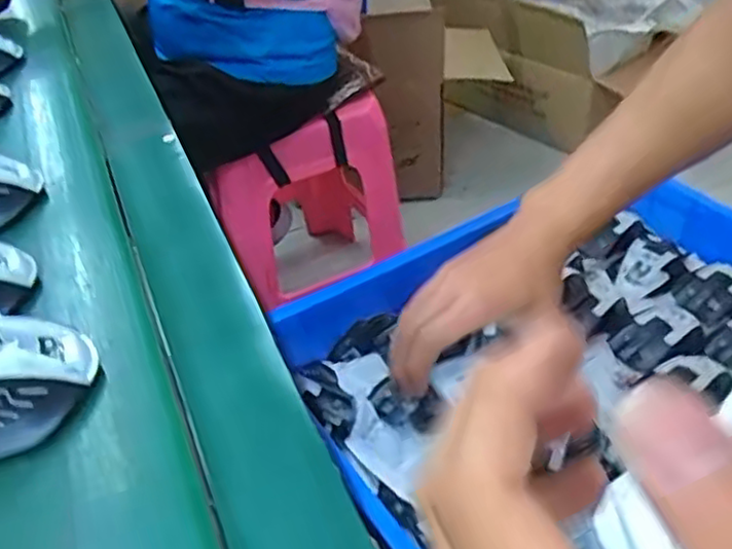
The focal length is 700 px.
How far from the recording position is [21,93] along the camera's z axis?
574 mm

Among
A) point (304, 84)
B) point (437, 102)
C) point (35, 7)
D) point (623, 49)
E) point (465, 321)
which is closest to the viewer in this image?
point (465, 321)

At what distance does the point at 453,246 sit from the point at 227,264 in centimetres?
55.9

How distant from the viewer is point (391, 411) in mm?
744

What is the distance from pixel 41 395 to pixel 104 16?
563 millimetres

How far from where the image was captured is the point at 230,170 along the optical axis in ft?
3.316

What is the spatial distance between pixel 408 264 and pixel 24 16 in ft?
1.746

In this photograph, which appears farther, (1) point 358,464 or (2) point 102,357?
(1) point 358,464

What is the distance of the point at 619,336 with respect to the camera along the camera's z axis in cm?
83.1

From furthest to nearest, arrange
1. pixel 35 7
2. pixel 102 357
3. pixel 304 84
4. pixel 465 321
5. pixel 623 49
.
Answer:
pixel 623 49 > pixel 304 84 > pixel 35 7 > pixel 465 321 > pixel 102 357

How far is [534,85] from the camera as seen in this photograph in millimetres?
1775

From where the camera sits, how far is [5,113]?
542 mm

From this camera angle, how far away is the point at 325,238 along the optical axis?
1690 mm

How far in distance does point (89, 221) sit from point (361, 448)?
0.434 meters

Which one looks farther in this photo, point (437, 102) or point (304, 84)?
point (437, 102)

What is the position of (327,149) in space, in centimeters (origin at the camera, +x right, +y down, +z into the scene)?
(-6.1, -19.6, 109.9)

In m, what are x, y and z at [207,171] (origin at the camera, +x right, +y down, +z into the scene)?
(-0.225, -0.147, 0.984)

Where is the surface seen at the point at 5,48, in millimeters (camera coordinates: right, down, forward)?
(-331, -208, 623)

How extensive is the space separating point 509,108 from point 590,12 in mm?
423

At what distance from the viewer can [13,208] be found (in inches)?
17.04

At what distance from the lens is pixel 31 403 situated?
299mm

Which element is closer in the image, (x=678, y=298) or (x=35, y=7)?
(x=35, y=7)

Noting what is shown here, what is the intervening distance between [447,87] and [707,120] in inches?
44.63
